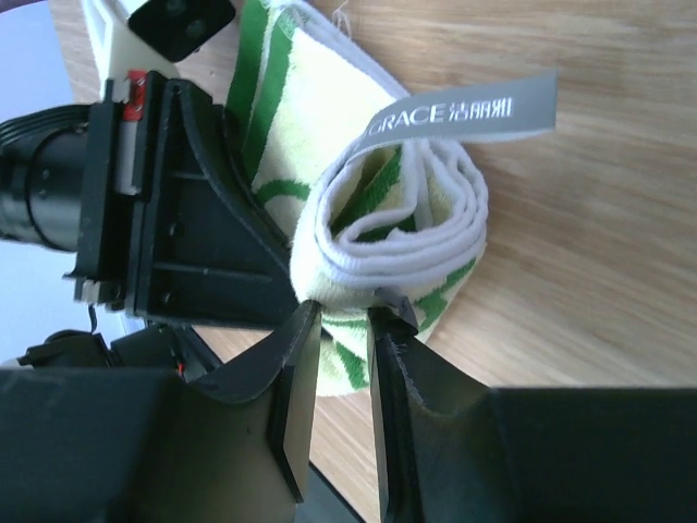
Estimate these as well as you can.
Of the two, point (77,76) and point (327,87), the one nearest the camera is point (327,87).
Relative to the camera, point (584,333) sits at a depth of 0.132 m.
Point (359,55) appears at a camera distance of 0.161 m.
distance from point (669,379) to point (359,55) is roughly 0.147 m
